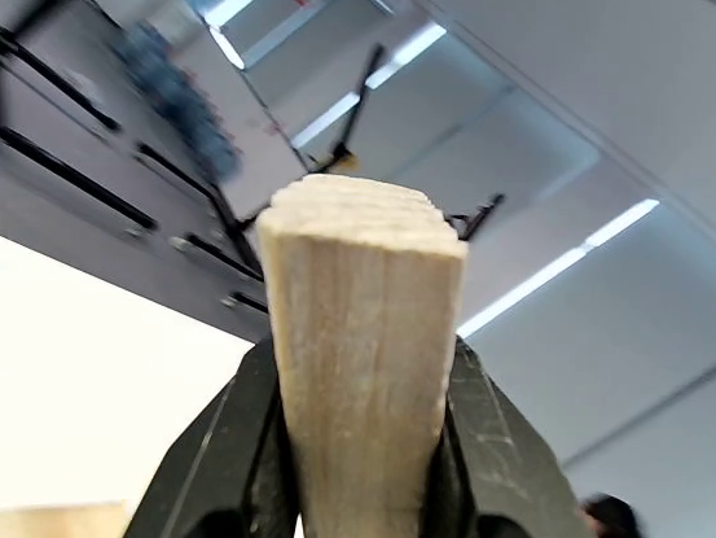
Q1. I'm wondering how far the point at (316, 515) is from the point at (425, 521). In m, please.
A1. 0.019 meters

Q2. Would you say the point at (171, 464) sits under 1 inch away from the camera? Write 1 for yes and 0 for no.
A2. 0

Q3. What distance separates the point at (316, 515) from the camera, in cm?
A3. 6.7 centimeters

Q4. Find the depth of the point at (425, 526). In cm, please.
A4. 6.7 centimeters

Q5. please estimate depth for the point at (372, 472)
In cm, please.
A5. 6.3 centimeters

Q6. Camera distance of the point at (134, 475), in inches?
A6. 13.4 inches

